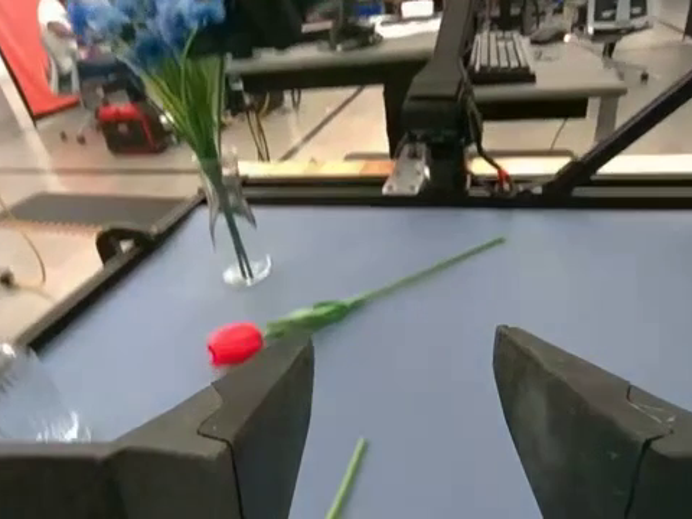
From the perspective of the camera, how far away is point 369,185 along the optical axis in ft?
2.27

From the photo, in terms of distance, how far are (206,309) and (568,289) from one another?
0.36 metres

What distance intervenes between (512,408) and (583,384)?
0.02 meters

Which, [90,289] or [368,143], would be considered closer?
[90,289]

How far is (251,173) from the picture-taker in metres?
0.79

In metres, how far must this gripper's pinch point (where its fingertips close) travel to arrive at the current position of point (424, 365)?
0.29

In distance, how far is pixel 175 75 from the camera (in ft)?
1.41

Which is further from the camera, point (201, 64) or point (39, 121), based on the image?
point (39, 121)

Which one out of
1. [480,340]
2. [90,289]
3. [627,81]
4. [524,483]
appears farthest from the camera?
[627,81]

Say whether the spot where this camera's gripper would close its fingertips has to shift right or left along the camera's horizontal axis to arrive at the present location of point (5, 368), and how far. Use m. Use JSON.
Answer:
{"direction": "left", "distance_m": 0.232}

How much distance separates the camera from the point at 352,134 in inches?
138.34

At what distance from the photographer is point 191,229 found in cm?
65.8

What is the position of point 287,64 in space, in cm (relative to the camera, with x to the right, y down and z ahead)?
(-11.6, -39.3, 94.5)

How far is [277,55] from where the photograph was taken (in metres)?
0.99

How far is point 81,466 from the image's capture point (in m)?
0.04

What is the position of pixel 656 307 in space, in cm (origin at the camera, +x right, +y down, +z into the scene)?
(27.8, 4.3, 40.3)

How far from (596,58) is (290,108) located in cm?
351.7

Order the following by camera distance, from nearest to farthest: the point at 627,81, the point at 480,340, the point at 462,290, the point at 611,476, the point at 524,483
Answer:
1. the point at 611,476
2. the point at 524,483
3. the point at 480,340
4. the point at 462,290
5. the point at 627,81

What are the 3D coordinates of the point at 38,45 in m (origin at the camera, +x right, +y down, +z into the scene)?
(-3.062, -2.134, 4.740)

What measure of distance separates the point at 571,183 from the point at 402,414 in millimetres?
392

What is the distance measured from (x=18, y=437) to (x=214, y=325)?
18.5cm

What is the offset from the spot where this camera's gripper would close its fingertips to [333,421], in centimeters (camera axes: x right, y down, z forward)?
(-2.3, 10.1, 23.7)

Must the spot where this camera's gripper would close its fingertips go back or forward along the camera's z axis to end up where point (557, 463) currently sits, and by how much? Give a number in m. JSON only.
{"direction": "back", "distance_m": 0.031}

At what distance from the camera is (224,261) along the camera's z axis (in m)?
0.53

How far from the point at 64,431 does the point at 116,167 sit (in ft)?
12.39

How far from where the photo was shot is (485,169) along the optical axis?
26.13 inches

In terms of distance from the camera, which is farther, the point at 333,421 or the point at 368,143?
the point at 368,143
